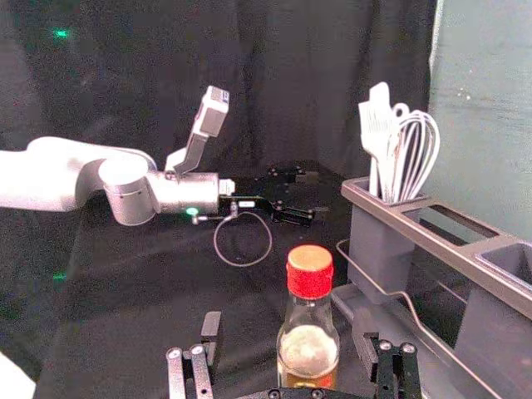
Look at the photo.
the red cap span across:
3 cm.
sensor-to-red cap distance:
20 cm.
